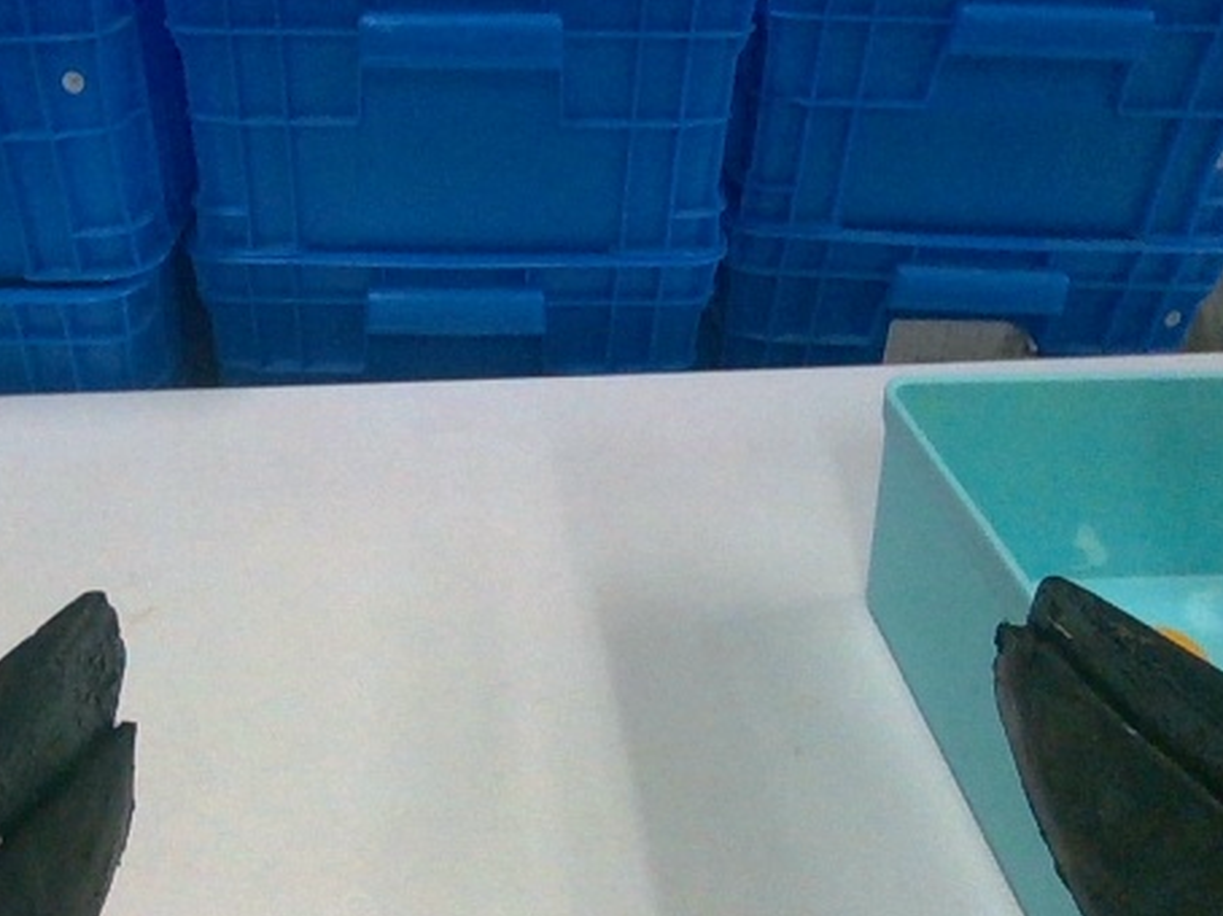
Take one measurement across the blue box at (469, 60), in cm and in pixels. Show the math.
Actual span: about 28.9 cm
Opposite edges: (184, 60), (736, 60)
Span in the image = 736 - 184 = 552 px
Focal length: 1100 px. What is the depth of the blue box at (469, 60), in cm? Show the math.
Distance = focal length * actual span / span in the image = 1100 * 28.9 / 552 = 57.6 cm
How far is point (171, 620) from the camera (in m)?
0.45
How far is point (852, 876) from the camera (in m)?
0.34
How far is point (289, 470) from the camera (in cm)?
53.3
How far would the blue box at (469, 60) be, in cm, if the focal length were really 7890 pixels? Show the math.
Distance = focal length * actual span / span in the image = 7890 * 28.9 / 552 = 413.1 cm
